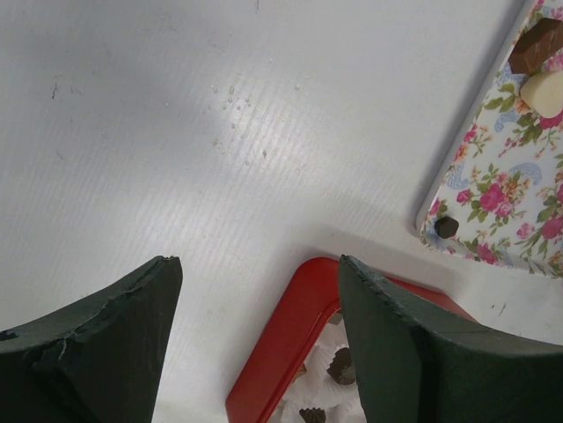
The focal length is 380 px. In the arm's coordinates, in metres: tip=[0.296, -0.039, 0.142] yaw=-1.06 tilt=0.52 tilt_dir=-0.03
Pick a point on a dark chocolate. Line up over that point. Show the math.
Dark chocolate: pixel (544, 40)
Spot straight below the gripper: (206, 166)
Error right in the picture ≈ 0.237 m
Error up in the picture ≈ 0.079 m
Picture right, in the arm's axes = (cos(yaw), sin(yaw)) = (cos(-1.06), sin(-1.06)) = (0.489, -0.872)
Picture up, in the arm's axes = (-sin(yaw), cos(yaw)) = (0.872, 0.489)
Move = error right · picture right + error up · picture up = 0.237 · (0.489, -0.872) + 0.079 · (0.872, 0.489) = (0.185, -0.168) m
Goal = tip + move = (0.296, -0.039) + (0.185, -0.168) = (0.481, -0.207) m
Length of the move = √(0.185² + (-0.168)²) = 0.250 m
Lined up to begin with (within 0.02 m)? 0.250 ≥ 0.02, so no
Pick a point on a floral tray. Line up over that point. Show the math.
Floral tray: pixel (533, 181)
Spot straight below the gripper: (206, 166)
Error right in the picture ≈ 0.284 m
Error up in the picture ≈ -0.034 m
Picture right, in the arm's axes = (cos(yaw), sin(yaw)) = (cos(-1.06), sin(-1.06)) = (0.489, -0.872)
Picture up, in the arm's axes = (-sin(yaw), cos(yaw)) = (0.872, 0.489)
Move = error right · picture right + error up · picture up = 0.284 · (0.489, -0.872) + (-0.034) · (0.872, 0.489) = (0.109, -0.264) m
Goal = tip + move = (0.296, -0.039) + (0.109, -0.264) = (0.405, -0.303) m
Length of the move = √(0.109² + (-0.264)²) = 0.286 m
Lined up to begin with (within 0.02 m)? 0.286 ≥ 0.02, so no
